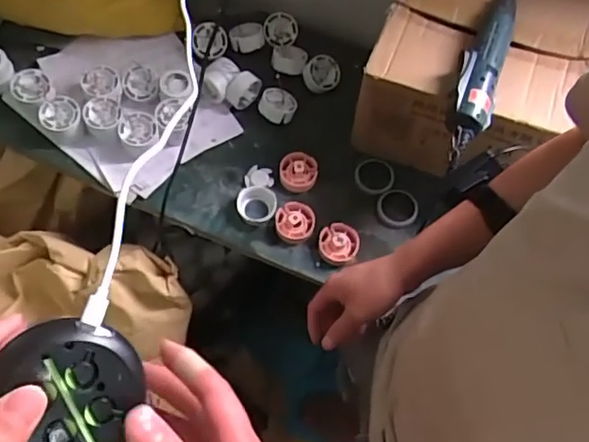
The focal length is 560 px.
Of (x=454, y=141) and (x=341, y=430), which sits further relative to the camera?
(x=341, y=430)

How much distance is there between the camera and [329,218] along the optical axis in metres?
0.779

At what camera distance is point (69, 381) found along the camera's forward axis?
0.873 feet

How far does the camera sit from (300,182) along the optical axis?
0.799 metres

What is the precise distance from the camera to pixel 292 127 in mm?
840

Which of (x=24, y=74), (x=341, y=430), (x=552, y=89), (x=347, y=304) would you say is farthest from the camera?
(x=341, y=430)

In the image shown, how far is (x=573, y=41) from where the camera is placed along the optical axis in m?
0.694

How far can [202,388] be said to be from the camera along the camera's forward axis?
312 millimetres

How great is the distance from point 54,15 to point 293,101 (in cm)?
36.3

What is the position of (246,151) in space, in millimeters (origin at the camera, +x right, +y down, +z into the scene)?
(-71, -103, 831)

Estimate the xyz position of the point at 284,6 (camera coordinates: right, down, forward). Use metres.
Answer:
(-0.016, -0.340, 0.882)

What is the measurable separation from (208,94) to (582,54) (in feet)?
1.654

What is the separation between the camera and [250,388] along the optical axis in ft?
3.554

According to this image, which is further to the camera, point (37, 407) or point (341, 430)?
point (341, 430)

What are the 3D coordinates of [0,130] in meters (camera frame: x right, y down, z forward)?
(-0.422, -0.130, 0.802)

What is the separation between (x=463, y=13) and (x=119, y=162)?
510mm

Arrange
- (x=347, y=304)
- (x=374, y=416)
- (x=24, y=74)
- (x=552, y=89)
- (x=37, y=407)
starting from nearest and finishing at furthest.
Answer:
(x=37, y=407)
(x=374, y=416)
(x=347, y=304)
(x=552, y=89)
(x=24, y=74)

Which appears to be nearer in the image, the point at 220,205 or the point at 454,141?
the point at 454,141

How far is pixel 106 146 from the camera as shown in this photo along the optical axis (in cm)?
79.4

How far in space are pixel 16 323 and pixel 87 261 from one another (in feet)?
1.865

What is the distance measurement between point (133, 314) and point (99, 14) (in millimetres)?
446

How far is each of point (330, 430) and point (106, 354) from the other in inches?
42.70

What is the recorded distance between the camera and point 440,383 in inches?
16.12
